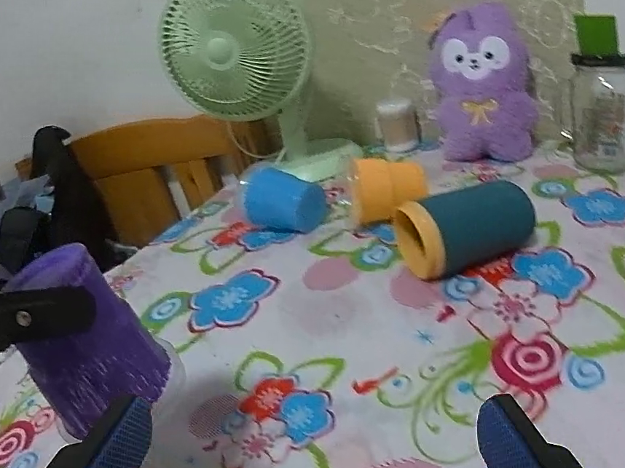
which one closer to camera, the purple cup at (x=116, y=358) or the green fan? Reply in plain English.
Depth-wise, of the purple cup at (x=116, y=358) and the green fan, the nearer is the purple cup.
How long is the blue cup at (x=278, y=201) from one end to the other? (in cm) Reply in plain English.
In the real world, the longest dimension of the blue cup at (x=278, y=201) is about 9.1 centimetres.
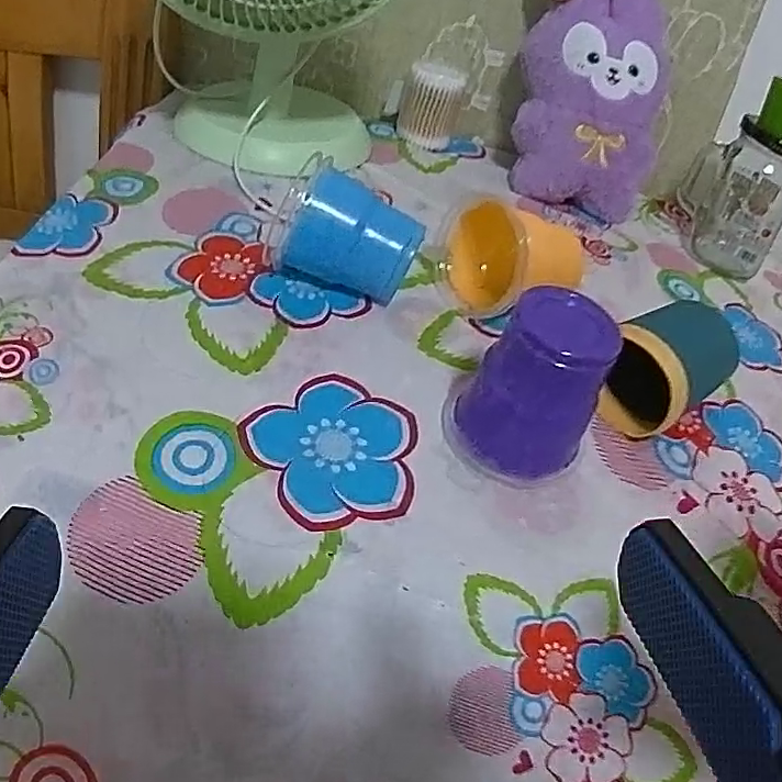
which one closer to camera, the small container at (x=752, y=191) or the purple cup at (x=521, y=419)? Reply in plain English.
Depth-wise, of the small container at (x=752, y=191) and the purple cup at (x=521, y=419), the nearer is the purple cup.
How long is the purple cup at (x=521, y=419) from one end to the other? (in cm) Reply in plain English.
In the real world, the longest dimension of the purple cup at (x=521, y=419) is about 9.7 centimetres.
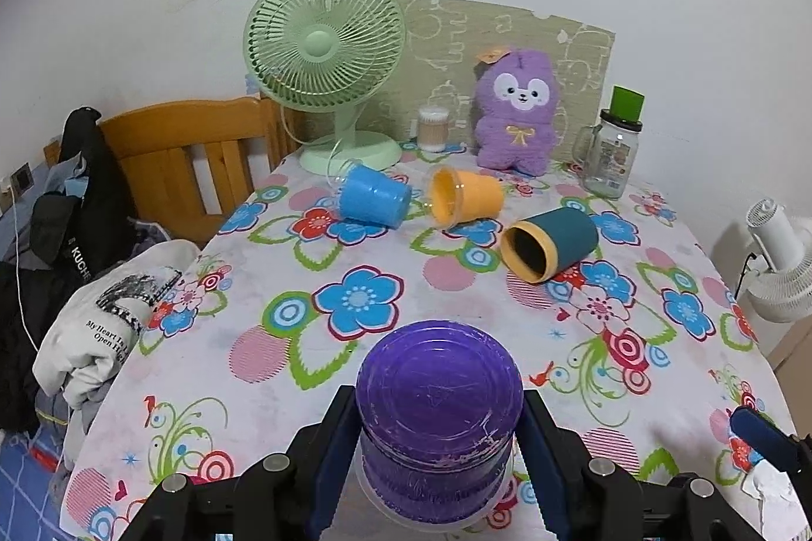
which one closer to camera, the green fan or the small container at (x=433, y=118)? Reply in plain English.
Depth-wise, of the green fan and the small container at (x=433, y=118), the nearer is the green fan.
